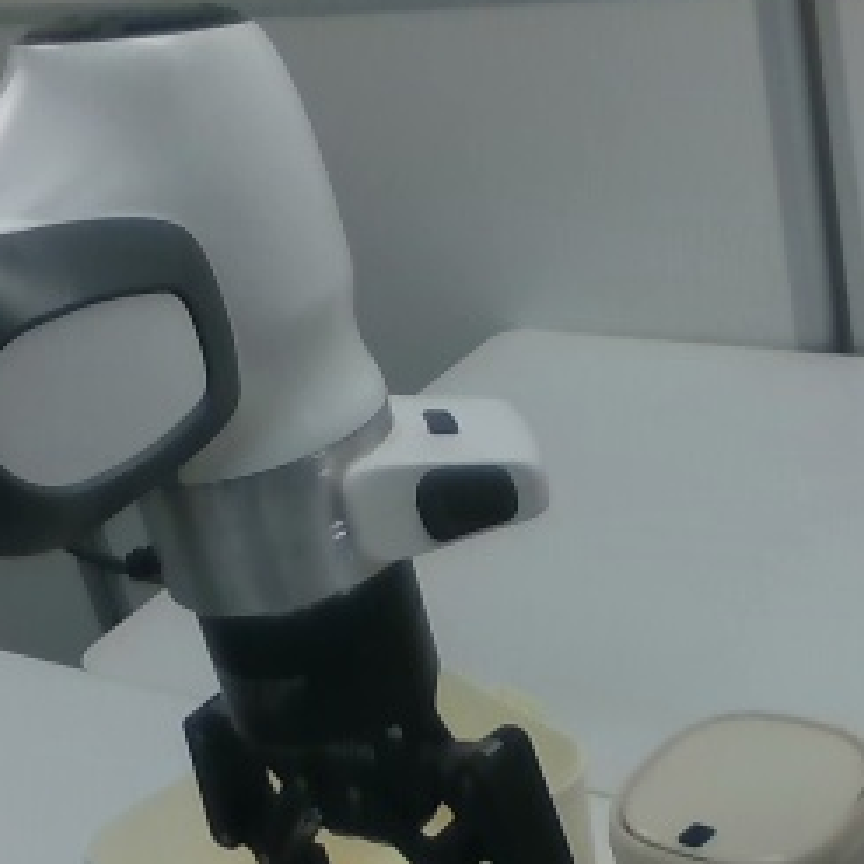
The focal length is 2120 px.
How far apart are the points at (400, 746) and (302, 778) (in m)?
0.04
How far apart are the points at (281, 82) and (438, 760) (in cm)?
22.4
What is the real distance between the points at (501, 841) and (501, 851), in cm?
0.5
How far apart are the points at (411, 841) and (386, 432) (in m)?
0.14
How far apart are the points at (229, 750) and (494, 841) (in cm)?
12.1
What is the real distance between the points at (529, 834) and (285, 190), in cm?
22.5
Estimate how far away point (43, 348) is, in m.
0.57
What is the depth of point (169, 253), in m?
0.59
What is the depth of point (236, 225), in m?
0.61
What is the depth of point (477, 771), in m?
0.69
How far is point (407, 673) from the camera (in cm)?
70.2
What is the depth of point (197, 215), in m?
0.60
